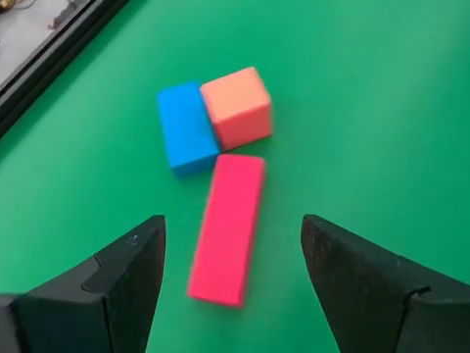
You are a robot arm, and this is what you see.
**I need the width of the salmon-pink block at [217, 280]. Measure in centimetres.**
2.5 centimetres.

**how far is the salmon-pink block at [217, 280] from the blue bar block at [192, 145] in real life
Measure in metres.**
0.078 metres.

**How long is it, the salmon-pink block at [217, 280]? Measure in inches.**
3.0 inches.

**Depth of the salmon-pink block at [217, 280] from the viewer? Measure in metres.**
0.145 metres.

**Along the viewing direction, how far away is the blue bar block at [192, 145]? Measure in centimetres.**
18.4 centimetres.

